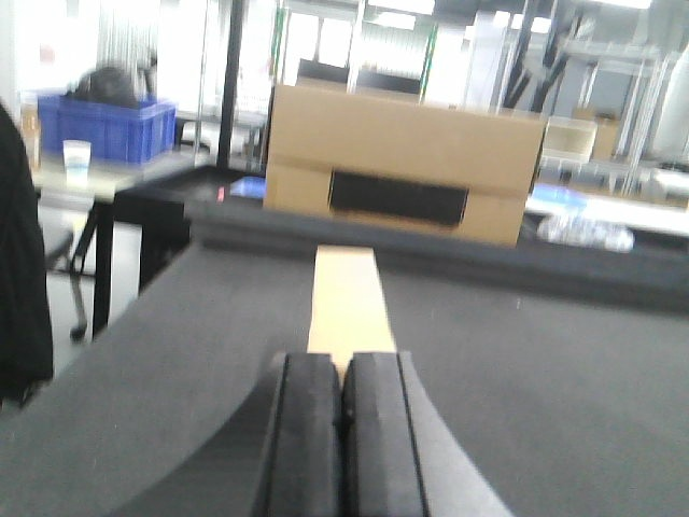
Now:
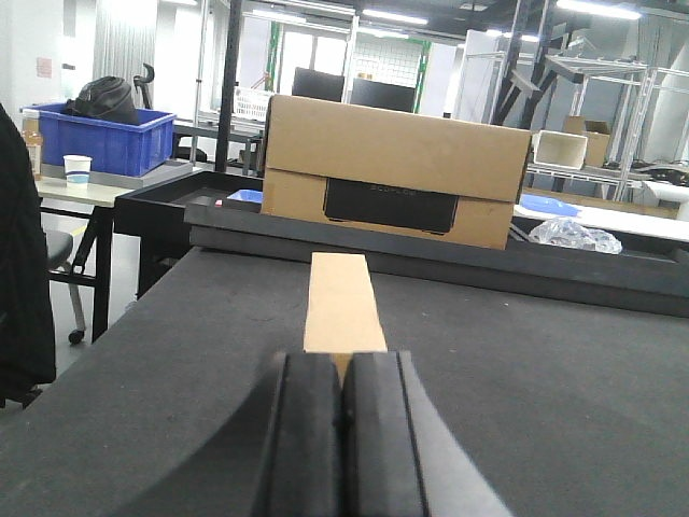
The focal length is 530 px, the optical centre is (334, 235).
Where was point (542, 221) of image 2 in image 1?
[550, 216]
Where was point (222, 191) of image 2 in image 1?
[224, 185]
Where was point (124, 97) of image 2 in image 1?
[126, 86]
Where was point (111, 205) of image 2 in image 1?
[111, 200]
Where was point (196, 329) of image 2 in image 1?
[195, 330]
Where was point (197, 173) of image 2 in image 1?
[199, 168]
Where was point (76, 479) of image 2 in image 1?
[64, 499]
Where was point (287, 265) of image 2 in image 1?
[291, 262]
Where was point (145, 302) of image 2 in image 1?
[143, 301]
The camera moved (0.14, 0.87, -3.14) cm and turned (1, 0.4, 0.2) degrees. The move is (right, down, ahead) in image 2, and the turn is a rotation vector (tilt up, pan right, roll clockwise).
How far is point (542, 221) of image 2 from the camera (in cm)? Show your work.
In image 1: (550, 216)
Lens distortion: small
Without the rotation = (550, 216) rotated by (-1, -0.4, -0.2) degrees = (546, 225)
Shift in x = 546 - 542 = 4 px, too small to triangulate
Depth by eye ≈ 193.4 cm
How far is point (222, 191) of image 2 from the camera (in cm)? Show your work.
In image 1: (224, 185)
Lens distortion: small
Without the rotation = (224, 185) rotated by (-1, -0.4, -0.2) degrees = (220, 195)
Shift in y = 195 - 191 = 4 px, too small to triangulate
Depth by eye ≈ 181.9 cm
